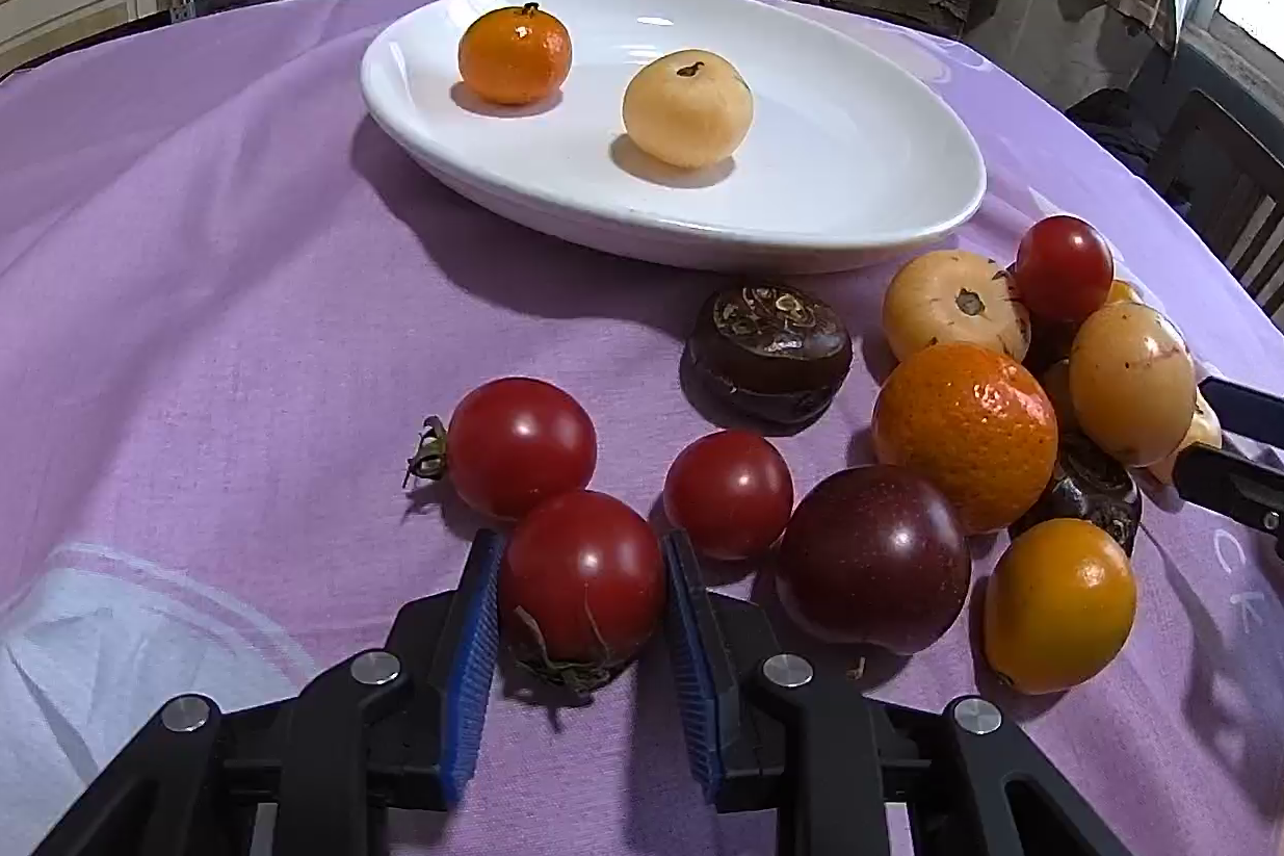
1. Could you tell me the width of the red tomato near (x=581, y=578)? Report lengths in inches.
1.1 inches or so.
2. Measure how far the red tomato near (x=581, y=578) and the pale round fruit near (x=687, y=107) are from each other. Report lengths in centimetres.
About 16.2 centimetres.
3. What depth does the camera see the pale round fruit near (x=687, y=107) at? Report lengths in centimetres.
Maybe 19.8 centimetres.
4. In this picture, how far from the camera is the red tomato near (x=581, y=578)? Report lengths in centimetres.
I'd say 10.0 centimetres.
